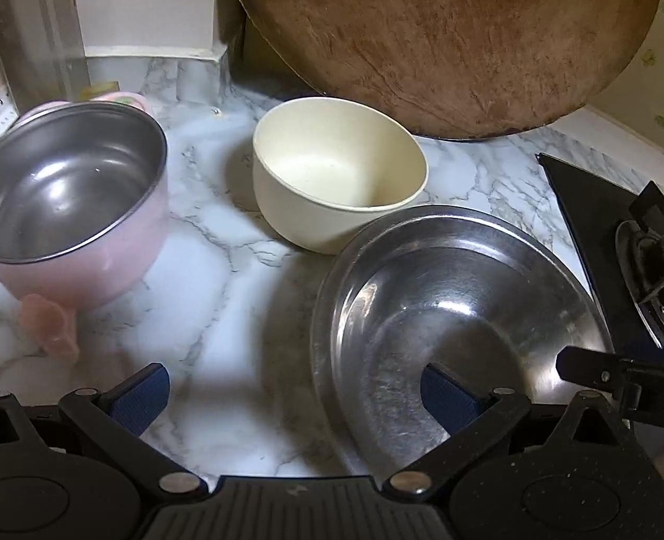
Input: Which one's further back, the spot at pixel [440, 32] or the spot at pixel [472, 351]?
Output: The spot at pixel [440, 32] is further away.
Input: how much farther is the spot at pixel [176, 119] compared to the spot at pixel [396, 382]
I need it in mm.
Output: 93 millimeters farther.
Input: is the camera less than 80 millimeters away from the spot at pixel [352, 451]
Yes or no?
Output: No
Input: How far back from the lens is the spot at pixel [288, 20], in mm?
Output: Close to 260 millimeters.
